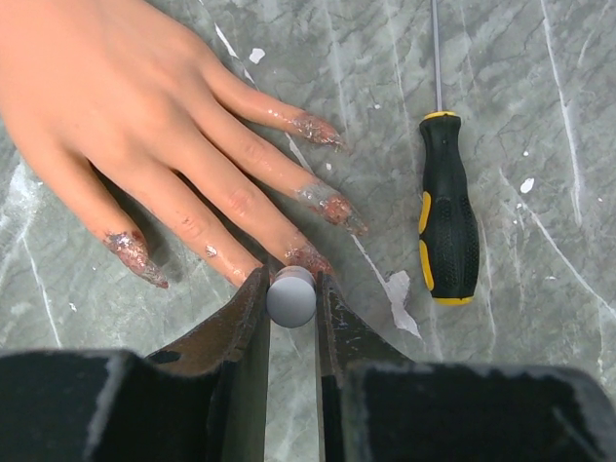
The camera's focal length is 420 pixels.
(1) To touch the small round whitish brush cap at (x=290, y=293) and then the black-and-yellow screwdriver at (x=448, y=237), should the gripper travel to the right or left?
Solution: Right
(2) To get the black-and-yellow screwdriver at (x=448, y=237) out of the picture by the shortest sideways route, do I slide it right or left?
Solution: Right
